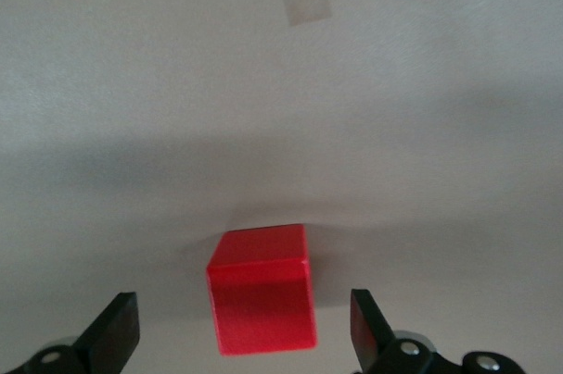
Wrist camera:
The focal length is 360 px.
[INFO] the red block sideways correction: 0.6 cm right
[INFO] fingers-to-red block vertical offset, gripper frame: 0.9 cm up
